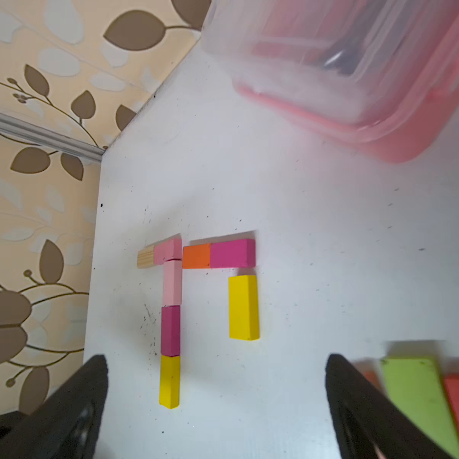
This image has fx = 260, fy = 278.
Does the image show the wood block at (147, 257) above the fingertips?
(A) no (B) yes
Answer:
(B) yes
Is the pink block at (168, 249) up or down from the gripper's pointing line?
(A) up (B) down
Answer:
(B) down
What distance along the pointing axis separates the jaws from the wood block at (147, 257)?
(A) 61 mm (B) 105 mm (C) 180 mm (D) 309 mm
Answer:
(D) 309 mm
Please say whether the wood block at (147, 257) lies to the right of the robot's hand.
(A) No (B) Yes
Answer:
(A) No
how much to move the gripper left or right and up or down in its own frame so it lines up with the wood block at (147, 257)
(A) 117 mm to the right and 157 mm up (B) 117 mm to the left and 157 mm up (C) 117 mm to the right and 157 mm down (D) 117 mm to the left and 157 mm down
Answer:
(D) 117 mm to the left and 157 mm down
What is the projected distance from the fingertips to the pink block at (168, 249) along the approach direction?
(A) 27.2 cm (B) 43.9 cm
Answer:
(A) 27.2 cm
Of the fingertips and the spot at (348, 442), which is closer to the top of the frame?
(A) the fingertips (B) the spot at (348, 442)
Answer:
(A) the fingertips
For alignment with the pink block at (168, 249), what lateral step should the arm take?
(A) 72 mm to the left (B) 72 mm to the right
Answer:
(A) 72 mm to the left
